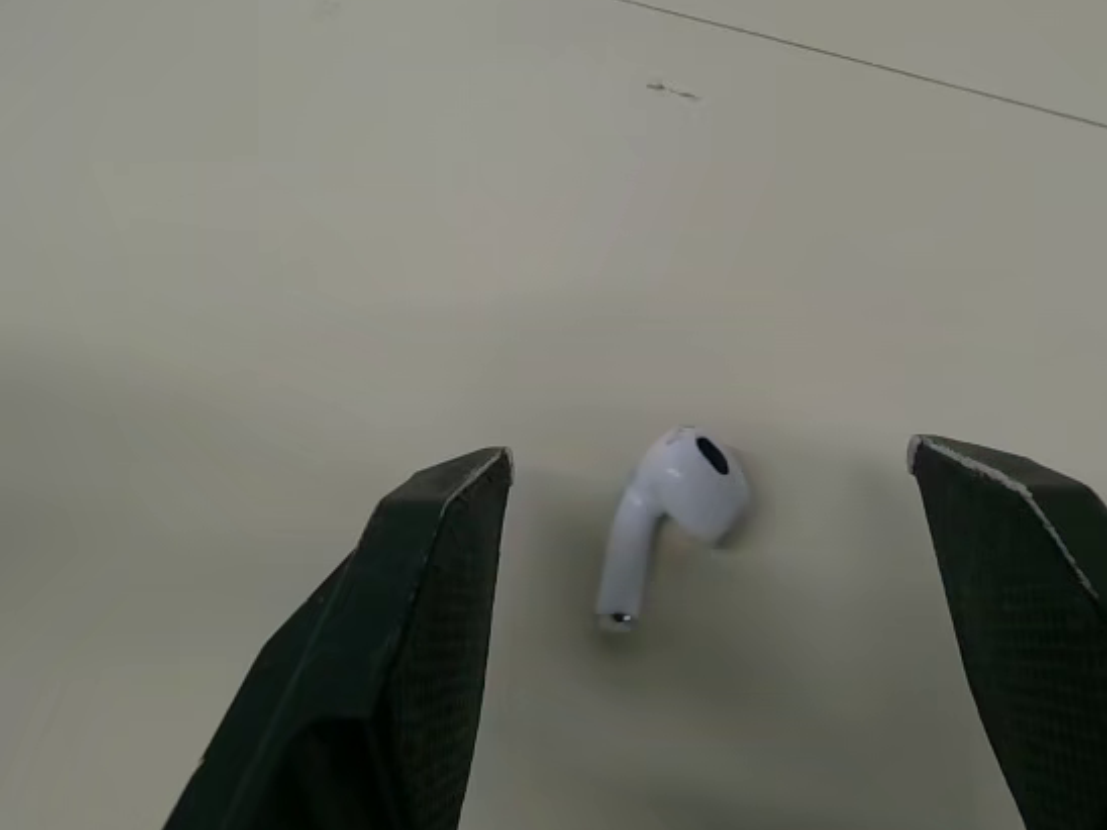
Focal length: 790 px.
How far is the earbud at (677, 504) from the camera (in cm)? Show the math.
Real span ~ 2.6 cm
Opposite edges: (599, 583), (732, 450)
Apparent span = sqrt((732 - 599)**2 + (583 - 450)**2) = 188 px
Depth = focal length * real span / apparent span = 790 * 2.6 / 188 = 10.9 cm
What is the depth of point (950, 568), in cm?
9.0
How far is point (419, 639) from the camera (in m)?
0.065
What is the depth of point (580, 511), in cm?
11.1
